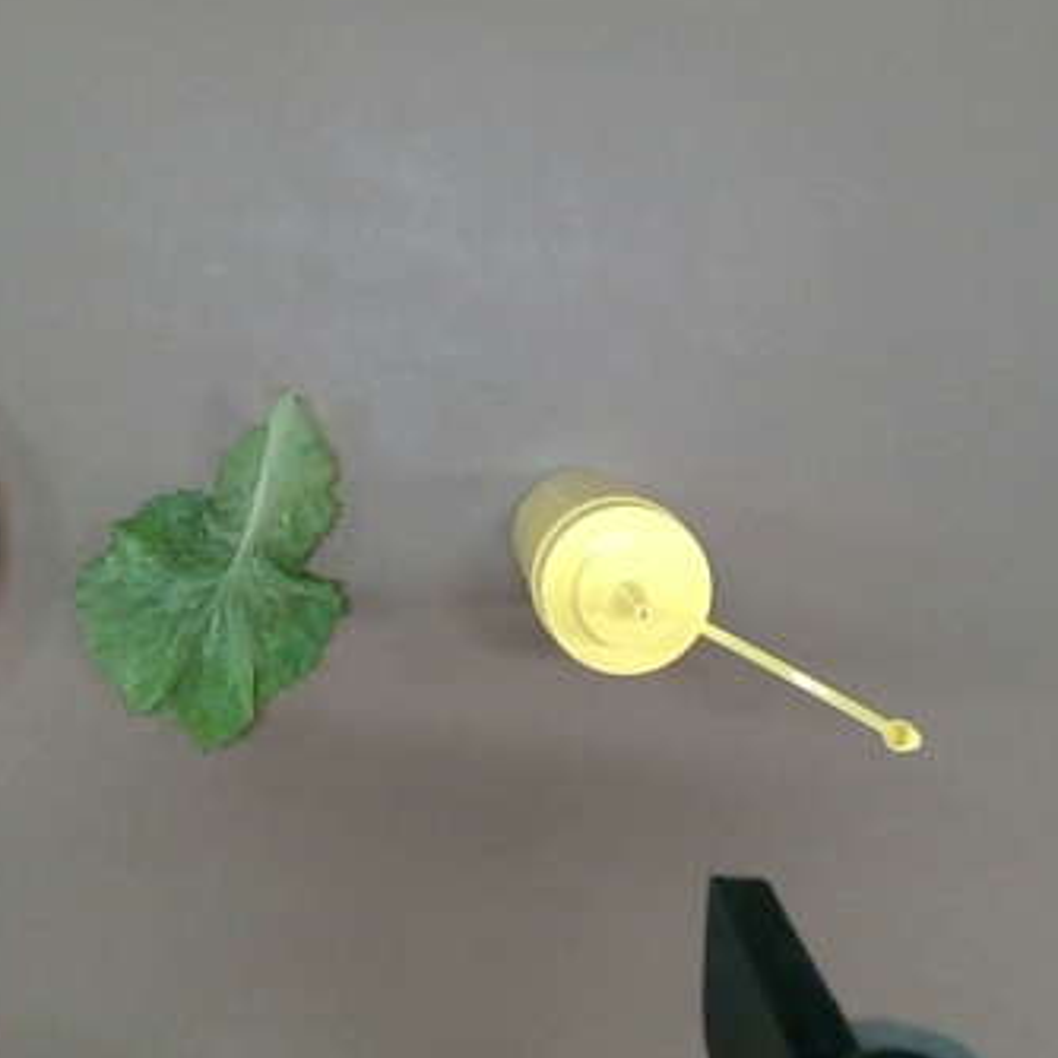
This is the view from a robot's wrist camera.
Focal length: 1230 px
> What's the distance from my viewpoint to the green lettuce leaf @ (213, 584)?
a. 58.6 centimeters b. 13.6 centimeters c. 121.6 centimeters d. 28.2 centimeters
a
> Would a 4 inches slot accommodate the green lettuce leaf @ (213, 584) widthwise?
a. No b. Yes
a
